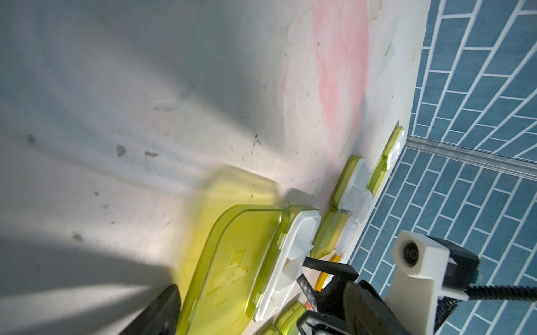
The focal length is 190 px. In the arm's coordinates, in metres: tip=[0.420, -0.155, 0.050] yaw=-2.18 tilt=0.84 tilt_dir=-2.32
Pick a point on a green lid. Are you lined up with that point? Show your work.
Green lid: at (241, 249)
Going straight down, the gripper lands at: (229, 254)
Gap right in the image ≈ 0.009 m
Gap up in the image ≈ -0.004 m
Image right, in the arm's axes = (cos(yaw), sin(yaw)) = (cos(-2.18), sin(-2.18)) = (-0.572, -0.820)
Image up, in the arm's axes = (-sin(yaw), cos(yaw)) = (0.820, -0.572)
Move = gap right * image right + gap up * image up = 0.009 * (-0.572, -0.820) + (-0.004) * (0.820, -0.572) = (-0.008, -0.005) m
New position = tip + move = (0.420, -0.155) + (-0.008, -0.005) = (0.412, -0.160) m
Length of the move = sqrt((-0.008)^2 + (-0.005)^2) = 0.009 m
Lined up (within 0.02 m)? 0.009 < 0.02, so yes
